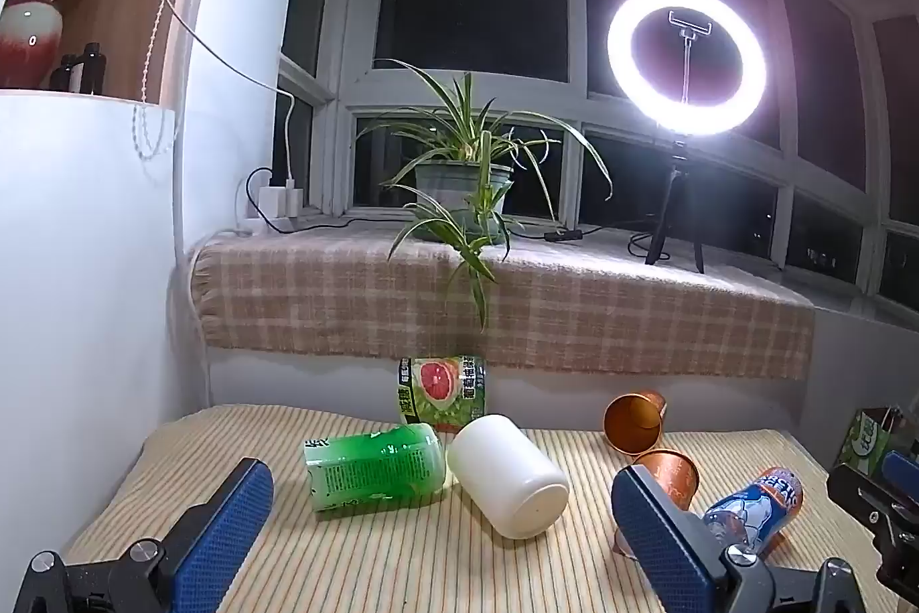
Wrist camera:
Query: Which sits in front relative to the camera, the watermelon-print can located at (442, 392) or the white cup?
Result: The white cup.
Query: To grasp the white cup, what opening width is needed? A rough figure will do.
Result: 7 centimeters.
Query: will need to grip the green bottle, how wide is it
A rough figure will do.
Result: 6 centimeters.
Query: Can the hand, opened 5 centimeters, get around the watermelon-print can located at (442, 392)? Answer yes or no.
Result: No.
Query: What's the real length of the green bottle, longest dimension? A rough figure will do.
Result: 11 centimeters.
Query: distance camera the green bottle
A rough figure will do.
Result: 33 centimeters.
